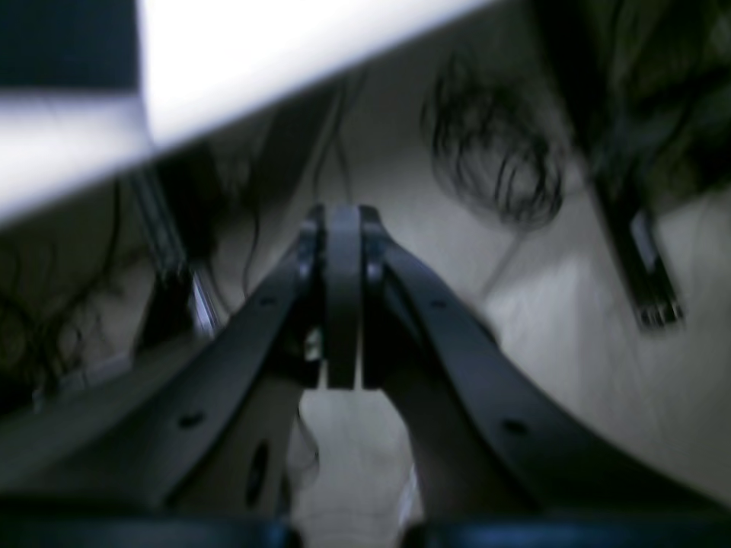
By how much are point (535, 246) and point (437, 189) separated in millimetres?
207

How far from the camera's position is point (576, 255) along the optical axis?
30.30 inches

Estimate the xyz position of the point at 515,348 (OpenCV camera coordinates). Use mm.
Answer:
(273, 137, 776)

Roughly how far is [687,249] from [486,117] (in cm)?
44.1

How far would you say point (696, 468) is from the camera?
0.820m

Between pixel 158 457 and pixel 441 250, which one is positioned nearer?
pixel 158 457

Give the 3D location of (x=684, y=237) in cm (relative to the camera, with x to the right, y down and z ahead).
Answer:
(57.9, -6.7, 77.5)

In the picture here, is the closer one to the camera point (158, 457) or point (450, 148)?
point (158, 457)

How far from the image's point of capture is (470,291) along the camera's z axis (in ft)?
2.490

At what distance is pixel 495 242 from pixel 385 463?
0.480 metres

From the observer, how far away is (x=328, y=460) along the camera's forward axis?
0.823 m

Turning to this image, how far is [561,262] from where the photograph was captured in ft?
2.521

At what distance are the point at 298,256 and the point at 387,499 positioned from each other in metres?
0.873

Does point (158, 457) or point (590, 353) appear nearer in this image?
point (158, 457)

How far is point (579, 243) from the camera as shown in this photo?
767 millimetres

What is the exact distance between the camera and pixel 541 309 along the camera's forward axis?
0.774 m

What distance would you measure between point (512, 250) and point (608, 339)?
0.249m

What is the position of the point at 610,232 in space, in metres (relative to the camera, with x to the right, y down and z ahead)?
(0.441, -0.075, 0.769)

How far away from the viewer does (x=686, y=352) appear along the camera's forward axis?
31.51 inches

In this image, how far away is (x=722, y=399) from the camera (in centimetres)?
81.4

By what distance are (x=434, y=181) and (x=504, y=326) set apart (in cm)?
29.1
